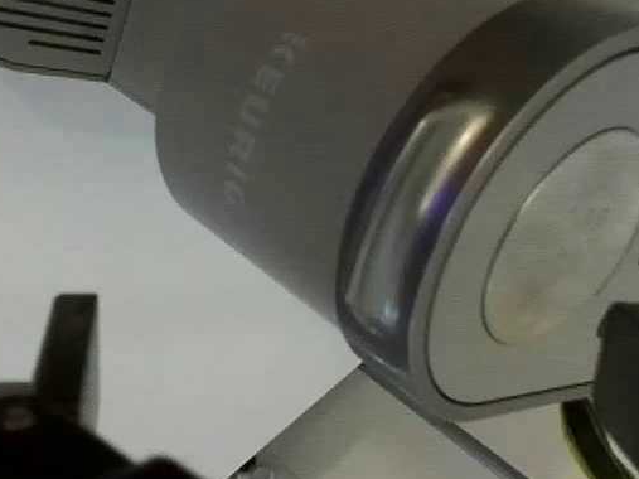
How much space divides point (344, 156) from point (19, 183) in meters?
0.328

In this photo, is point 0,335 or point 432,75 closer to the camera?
point 432,75

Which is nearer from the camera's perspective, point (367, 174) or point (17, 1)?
point (367, 174)

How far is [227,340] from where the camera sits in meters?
0.699

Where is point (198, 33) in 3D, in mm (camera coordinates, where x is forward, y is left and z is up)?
(281, 37, 64)

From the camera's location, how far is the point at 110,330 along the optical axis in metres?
0.612

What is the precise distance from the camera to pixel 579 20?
22.7cm

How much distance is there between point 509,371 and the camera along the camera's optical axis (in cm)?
26.6

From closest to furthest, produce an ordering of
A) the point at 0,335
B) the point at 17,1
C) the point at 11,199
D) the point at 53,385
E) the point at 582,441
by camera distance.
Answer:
the point at 53,385 → the point at 17,1 → the point at 11,199 → the point at 0,335 → the point at 582,441

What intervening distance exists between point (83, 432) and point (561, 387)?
0.702 feet

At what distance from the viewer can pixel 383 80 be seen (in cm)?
23.0

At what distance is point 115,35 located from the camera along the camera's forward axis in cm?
47.3

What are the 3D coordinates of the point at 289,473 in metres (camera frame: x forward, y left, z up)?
(1.247, 0.043, -0.312)

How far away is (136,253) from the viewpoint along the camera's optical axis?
23.47 inches

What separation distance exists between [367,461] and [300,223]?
3.283ft

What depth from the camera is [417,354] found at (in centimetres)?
23.1

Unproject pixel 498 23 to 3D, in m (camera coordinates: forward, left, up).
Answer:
(0.228, -0.042, 0.052)

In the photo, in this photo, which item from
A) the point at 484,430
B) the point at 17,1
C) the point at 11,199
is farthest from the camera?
the point at 484,430

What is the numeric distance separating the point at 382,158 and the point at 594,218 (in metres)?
0.066

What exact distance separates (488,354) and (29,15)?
29.5 cm

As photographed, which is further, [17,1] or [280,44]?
[17,1]

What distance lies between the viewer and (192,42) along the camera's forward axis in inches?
11.11

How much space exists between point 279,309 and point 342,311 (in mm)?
487
